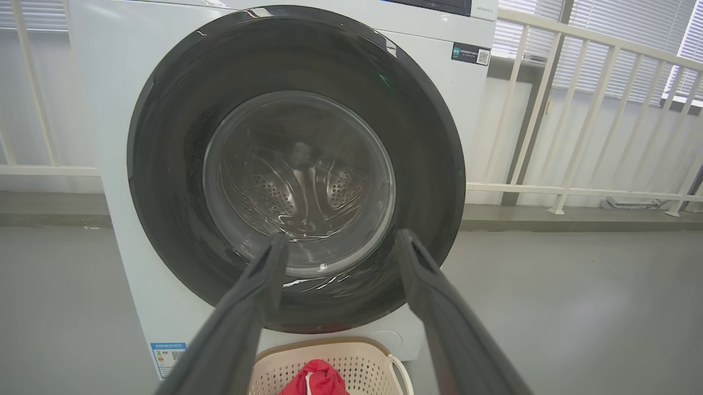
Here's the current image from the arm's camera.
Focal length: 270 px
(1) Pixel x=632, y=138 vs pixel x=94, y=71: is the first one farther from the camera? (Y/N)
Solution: Y
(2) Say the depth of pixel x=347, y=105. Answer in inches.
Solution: 15.5 inches
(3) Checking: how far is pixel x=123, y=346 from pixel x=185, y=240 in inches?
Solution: 20.0 inches
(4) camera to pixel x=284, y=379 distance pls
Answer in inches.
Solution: 21.8 inches
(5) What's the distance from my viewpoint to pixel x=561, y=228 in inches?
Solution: 64.5 inches
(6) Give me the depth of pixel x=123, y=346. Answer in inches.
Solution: 26.2 inches
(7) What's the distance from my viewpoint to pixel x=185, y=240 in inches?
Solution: 16.6 inches
